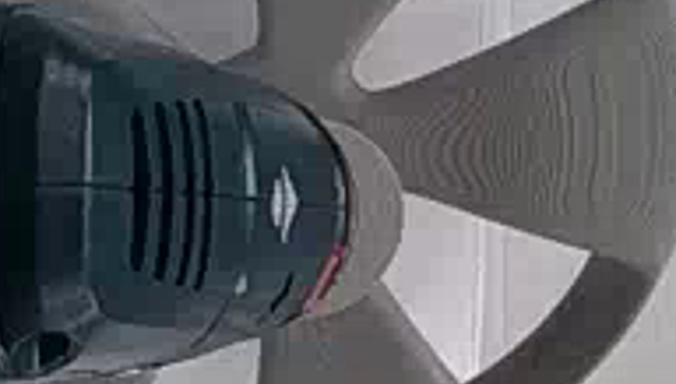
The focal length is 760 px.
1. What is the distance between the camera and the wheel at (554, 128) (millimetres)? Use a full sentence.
The wheel at (554, 128) has a depth from the camera of 275 mm.
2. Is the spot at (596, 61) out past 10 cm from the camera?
Yep
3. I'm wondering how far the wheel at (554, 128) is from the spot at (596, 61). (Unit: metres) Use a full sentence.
distance from the spot at (596, 61) to the wheel at (554, 128) is roughly 0.025 m
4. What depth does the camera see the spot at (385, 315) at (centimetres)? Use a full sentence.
From the lens, the spot at (385, 315) is about 29.3 cm away.
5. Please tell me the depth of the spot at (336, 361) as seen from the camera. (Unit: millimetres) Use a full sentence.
The spot at (336, 361) appears at a camera distance of 295 mm.
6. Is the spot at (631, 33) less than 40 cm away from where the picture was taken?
Yep
